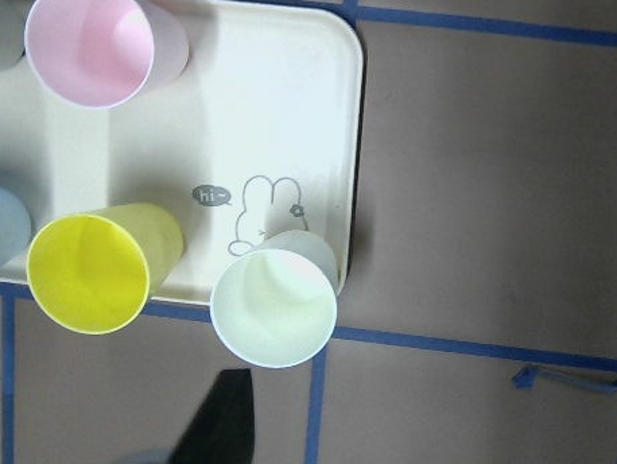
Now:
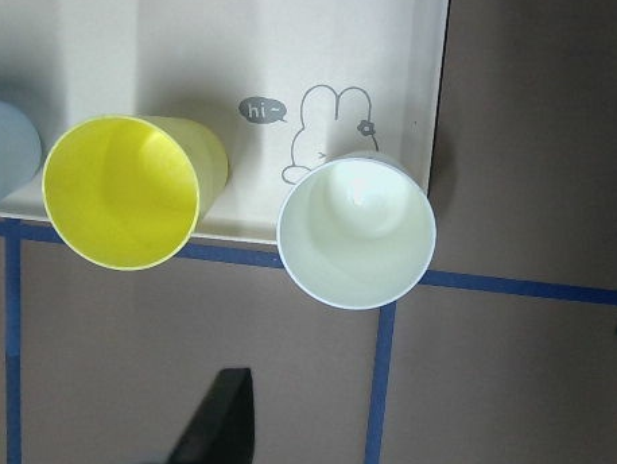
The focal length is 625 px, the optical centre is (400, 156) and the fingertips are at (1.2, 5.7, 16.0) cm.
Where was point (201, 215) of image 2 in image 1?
[156, 285]
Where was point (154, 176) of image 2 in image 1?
[118, 256]
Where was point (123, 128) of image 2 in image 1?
[92, 222]
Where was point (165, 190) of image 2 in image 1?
[126, 268]
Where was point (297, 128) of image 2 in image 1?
[240, 211]
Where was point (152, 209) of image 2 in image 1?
[116, 283]
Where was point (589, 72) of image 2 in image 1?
[482, 166]
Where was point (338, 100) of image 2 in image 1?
[273, 188]
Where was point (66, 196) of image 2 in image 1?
[46, 274]
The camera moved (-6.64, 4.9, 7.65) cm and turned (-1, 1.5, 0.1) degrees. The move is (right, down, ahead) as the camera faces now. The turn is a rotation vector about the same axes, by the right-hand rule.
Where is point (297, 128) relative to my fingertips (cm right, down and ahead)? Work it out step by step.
Same point in image 1: (240, 211)
Lens distortion: small
With the camera's turn undone = (240, 211) rotated by (1, -1.5, -0.1) degrees = (223, 201)
Parallax in x = 223 - 297 = -74 px
Pixels from centre = 223 - 400 = -177 px
Depth = (focal length * move right - pixels from centre * move ahead) / parallax = (625 * (-6.64) - (-177) * 7.65) / (-74) = (-4150 - (-1354.05)) / (-74) = -2795.95 / (-74) = 37.8 cm
Right of the camera = (x - centre x) * depth / focal length = (297 - 400) * 37.8 / 625 = -6.2 cm
Down from the camera = (y - centre y) * depth / focal length = (128 - 156) * 37.8 / 625 = -1.7 cm
From the fingertips = (right, down, depth) - fingertips = (-6.2, -1.7, 37.8) - (1.2, 5.7, 16.0) = (-7.4, -7.4, 21.8) cm
Would the fingertips close on that exact spot? no
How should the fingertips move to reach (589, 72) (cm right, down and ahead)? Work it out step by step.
Same point in image 1: (482, 166)
Lens distortion: small
With the camera's turn undone = (482, 166) rotated by (1, -1.5, -0.1) degrees = (465, 155)
Parallax in x = 465 - 589 = -124 px
Pixels from centre = 465 - 400 = 65 px
Depth = (focal length * move right - pixels from centre * move ahead) / parallax = (625 * (-6.64) - 65 * 7.65) / (-124) = (-4150 - 497.25) / (-124) = -4647.25 / (-124) = 37.5 cm
Right of the camera = (x - centre x) * depth / focal length = (589 - 400) * 37.5 / 625 = 11.3 cm
Down from the camera = (y - centre y) * depth / focal length = (72 - 156) * 37.5 / 625 = -5.0 cm
From the fingertips = (right, down, depth) - fingertips = (11.3, -5.0, 37.5) - (1.2, 5.7, 16.0) = (10.1, -10.7, 21.5) cm
Would the fingertips close on that exact spot? no
